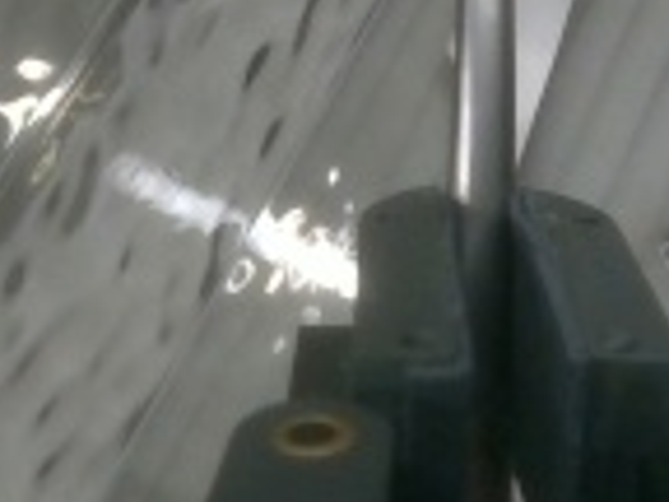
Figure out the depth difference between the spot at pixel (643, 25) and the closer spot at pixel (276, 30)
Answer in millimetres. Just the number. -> 31
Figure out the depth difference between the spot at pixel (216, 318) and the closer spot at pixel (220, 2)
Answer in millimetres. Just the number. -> 43
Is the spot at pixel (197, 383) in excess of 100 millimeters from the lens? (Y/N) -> Y
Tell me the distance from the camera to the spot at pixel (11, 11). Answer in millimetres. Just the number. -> 175
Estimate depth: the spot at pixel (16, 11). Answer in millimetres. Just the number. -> 176
